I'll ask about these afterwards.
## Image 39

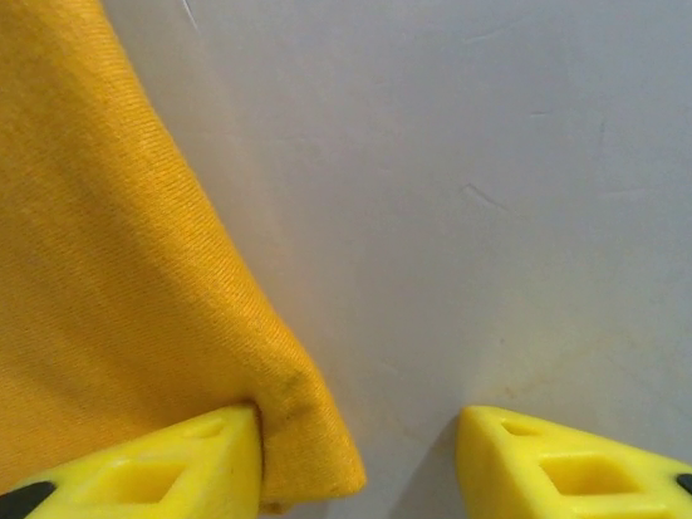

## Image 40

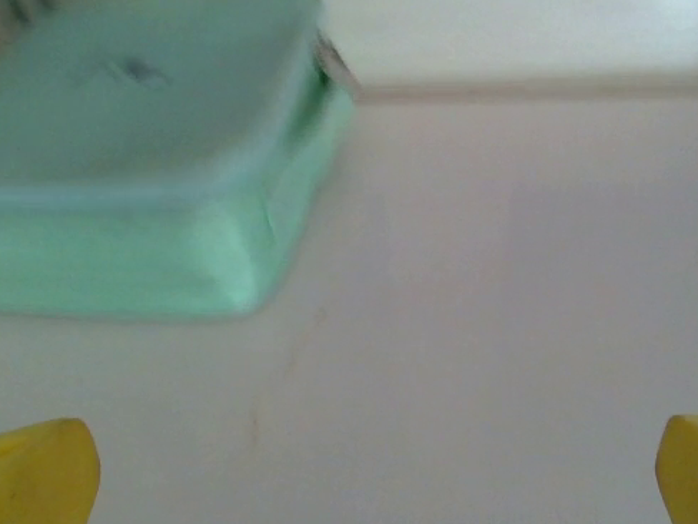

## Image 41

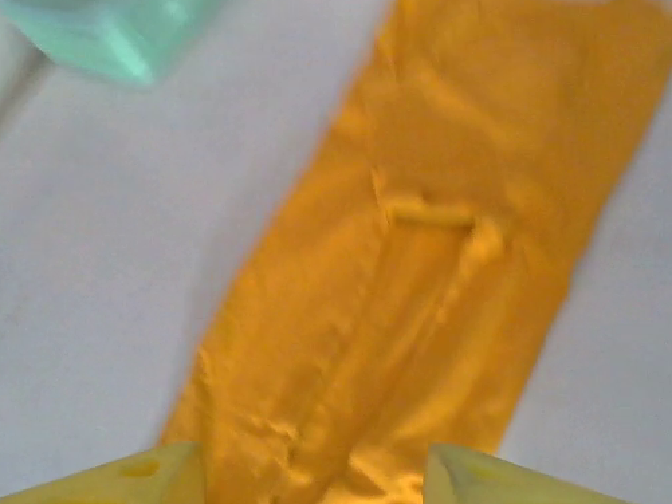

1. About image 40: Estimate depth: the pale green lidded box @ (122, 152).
274 millimeters
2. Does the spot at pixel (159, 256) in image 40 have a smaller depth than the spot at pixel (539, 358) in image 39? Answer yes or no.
No
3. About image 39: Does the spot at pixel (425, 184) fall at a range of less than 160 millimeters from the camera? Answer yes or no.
Yes
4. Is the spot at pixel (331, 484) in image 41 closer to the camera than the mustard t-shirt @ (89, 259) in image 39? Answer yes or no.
No
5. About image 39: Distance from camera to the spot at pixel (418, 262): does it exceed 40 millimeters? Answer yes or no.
Yes
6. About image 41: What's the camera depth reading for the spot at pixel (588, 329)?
359 millimeters
